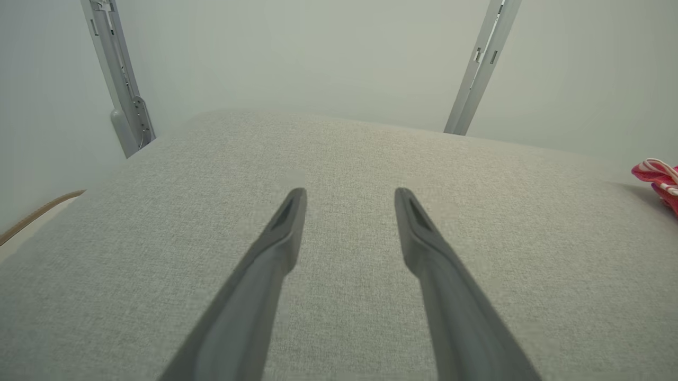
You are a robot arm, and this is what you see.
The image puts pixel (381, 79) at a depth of 73 cm.
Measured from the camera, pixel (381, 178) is 33 cm away.
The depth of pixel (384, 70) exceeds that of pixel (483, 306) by 66 cm.
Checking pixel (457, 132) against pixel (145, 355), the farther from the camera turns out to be pixel (457, 132).
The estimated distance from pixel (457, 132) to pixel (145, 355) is 86 cm.
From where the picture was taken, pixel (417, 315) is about 20 cm away.
